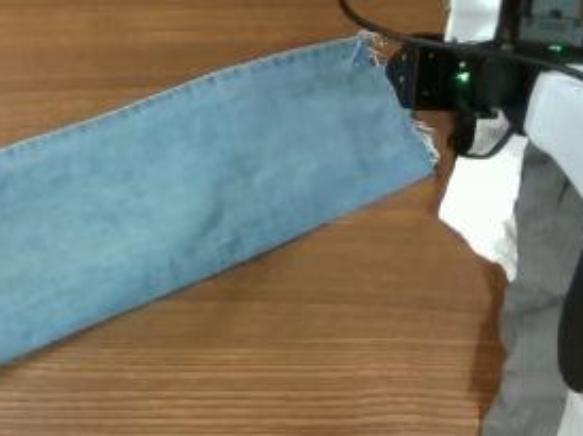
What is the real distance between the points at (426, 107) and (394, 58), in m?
0.092
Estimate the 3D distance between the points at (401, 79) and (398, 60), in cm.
1.9
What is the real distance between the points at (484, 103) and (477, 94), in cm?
0.9
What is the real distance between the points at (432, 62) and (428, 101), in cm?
3.3
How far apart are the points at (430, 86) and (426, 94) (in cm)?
0.8
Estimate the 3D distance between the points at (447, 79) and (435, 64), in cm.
1.9
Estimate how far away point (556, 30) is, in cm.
74.7
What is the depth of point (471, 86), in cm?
82.5
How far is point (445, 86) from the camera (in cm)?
85.8
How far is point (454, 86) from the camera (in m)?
0.846
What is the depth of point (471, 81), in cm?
82.2
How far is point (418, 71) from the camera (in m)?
0.856
